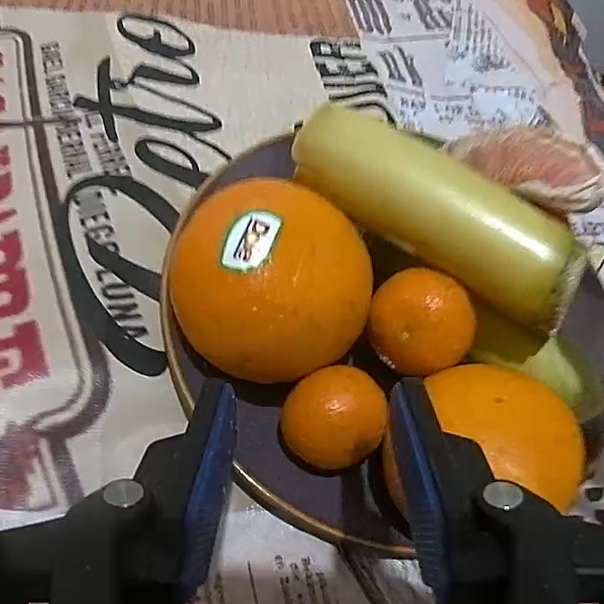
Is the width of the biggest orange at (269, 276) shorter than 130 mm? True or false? true
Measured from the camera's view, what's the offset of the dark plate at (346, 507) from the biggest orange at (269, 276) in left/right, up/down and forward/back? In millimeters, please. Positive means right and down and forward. (22, 73, 9)
